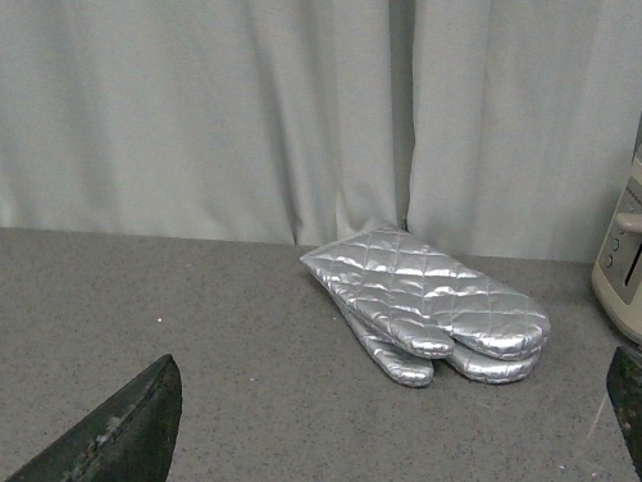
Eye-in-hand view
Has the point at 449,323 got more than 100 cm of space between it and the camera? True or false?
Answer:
false
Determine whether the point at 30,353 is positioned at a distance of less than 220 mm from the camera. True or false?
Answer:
false
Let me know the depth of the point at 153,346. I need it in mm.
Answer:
525
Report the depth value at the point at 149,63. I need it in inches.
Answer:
23.9
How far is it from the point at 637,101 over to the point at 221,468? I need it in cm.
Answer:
56.8
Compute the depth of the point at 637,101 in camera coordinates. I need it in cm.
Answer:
55.9
